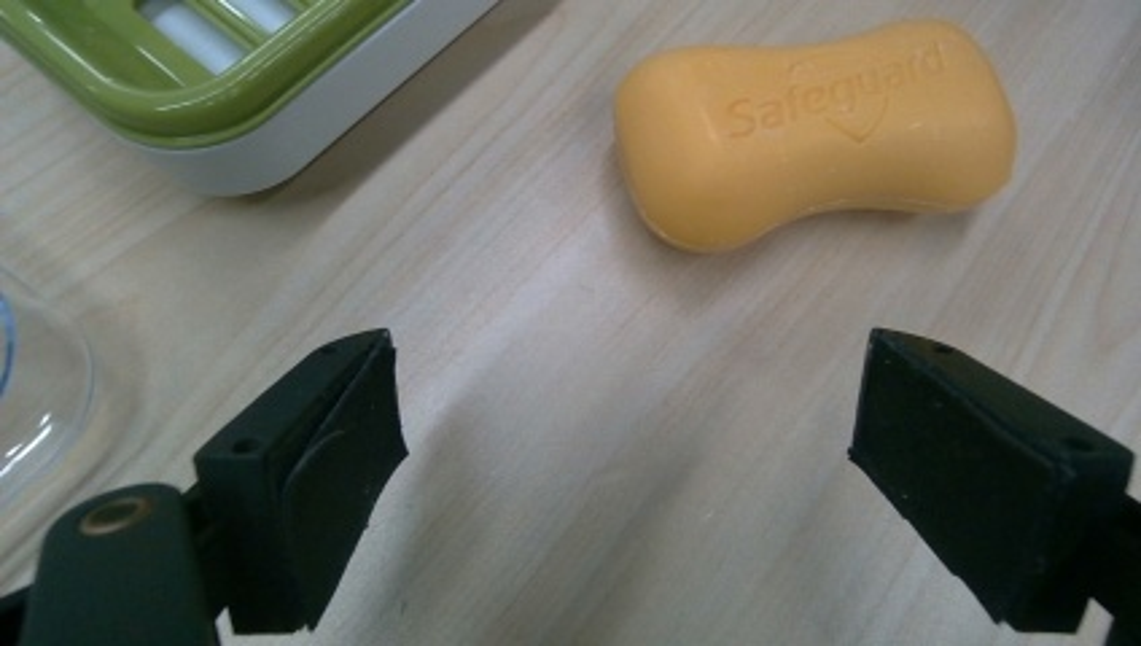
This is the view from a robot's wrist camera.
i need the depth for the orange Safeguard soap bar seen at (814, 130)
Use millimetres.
130

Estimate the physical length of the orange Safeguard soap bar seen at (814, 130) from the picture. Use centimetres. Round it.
9

